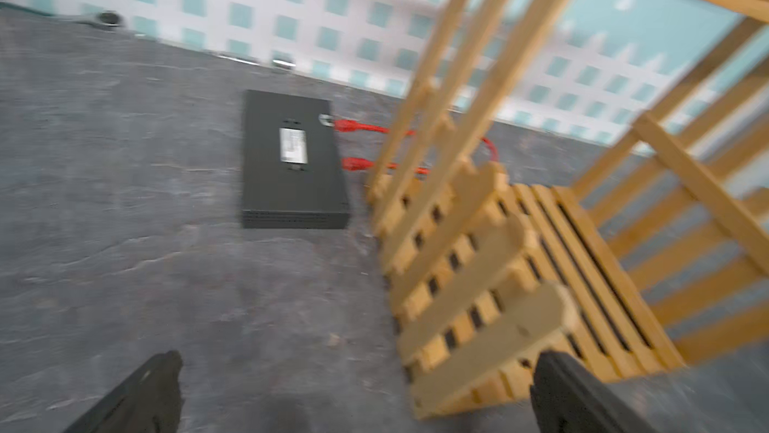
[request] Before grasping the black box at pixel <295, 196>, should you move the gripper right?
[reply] No
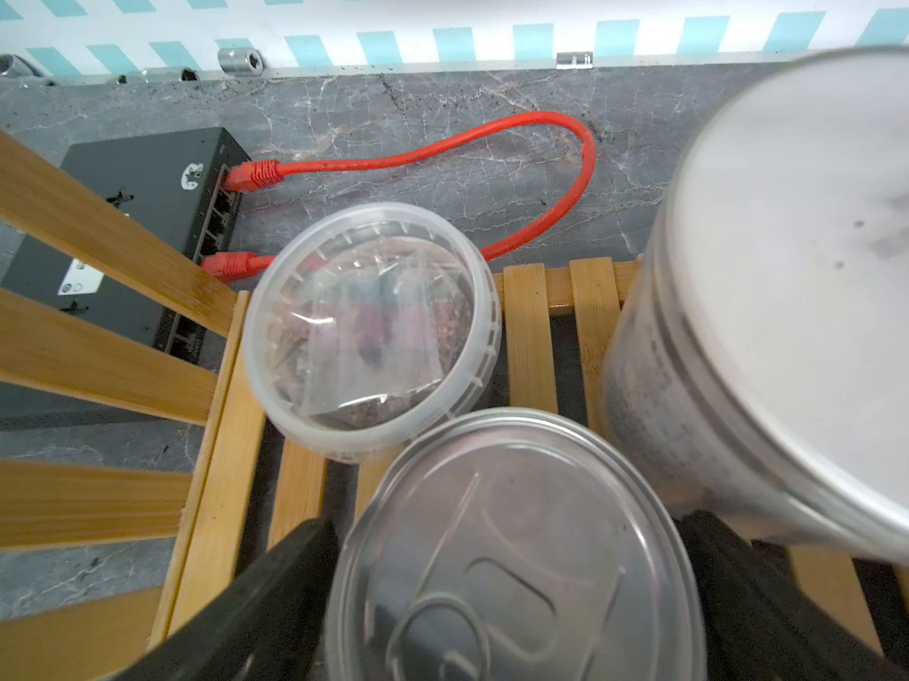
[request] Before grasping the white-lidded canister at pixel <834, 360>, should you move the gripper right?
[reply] Yes
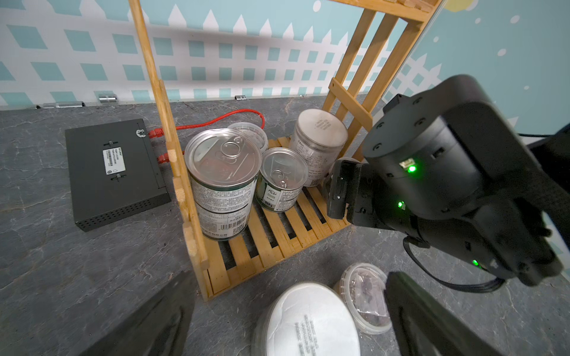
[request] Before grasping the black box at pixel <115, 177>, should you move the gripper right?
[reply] No
